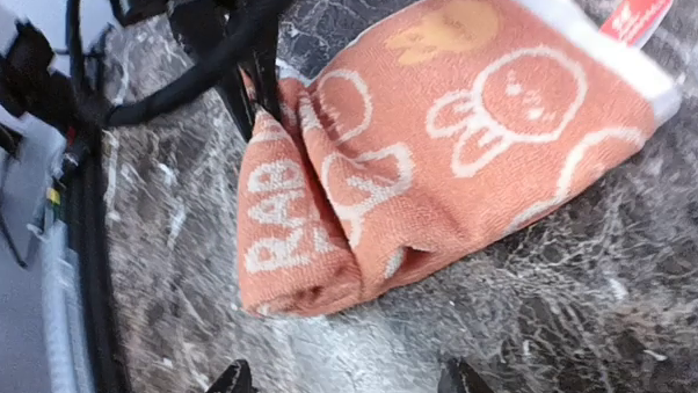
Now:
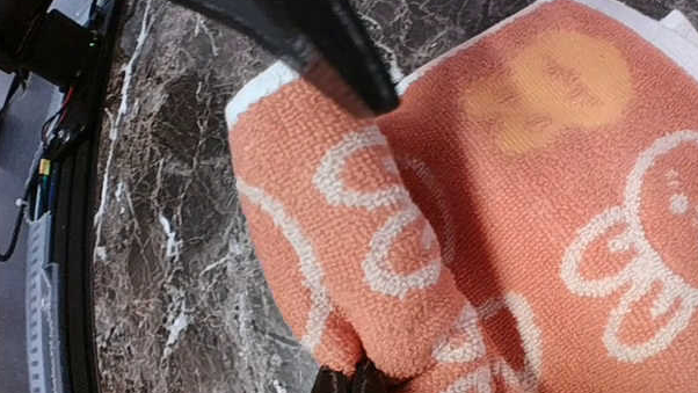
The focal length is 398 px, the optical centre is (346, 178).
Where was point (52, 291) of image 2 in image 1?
[72, 270]
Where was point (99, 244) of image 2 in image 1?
[110, 210]
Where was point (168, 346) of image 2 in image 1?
[171, 237]
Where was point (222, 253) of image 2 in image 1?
[204, 159]
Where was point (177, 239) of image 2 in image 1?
[174, 171]
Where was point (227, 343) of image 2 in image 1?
[214, 208]
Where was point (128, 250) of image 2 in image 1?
[137, 200]
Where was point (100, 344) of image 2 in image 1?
[116, 278]
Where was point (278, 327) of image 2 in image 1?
hidden
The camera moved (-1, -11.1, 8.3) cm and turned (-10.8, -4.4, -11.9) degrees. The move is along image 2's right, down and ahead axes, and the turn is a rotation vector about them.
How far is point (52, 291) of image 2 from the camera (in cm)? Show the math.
In image 1: (72, 270)
Lens distortion: too large to triangulate
Depth ≈ 23.4 cm
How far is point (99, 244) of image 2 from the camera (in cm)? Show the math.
In image 1: (110, 210)
Lens distortion: too large to triangulate
Depth ≈ 22.2 cm
